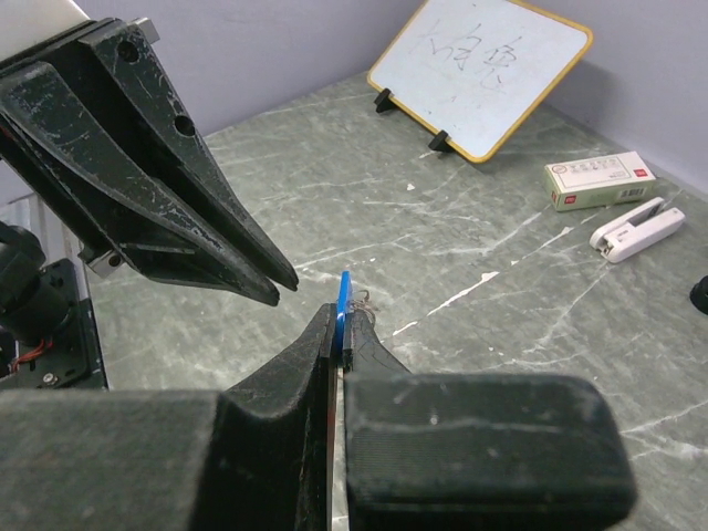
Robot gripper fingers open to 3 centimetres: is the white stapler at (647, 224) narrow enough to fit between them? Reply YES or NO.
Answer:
NO.
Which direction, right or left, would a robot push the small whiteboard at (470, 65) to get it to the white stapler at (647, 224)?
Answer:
Right.
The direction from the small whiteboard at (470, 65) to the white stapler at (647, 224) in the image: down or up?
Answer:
Down.
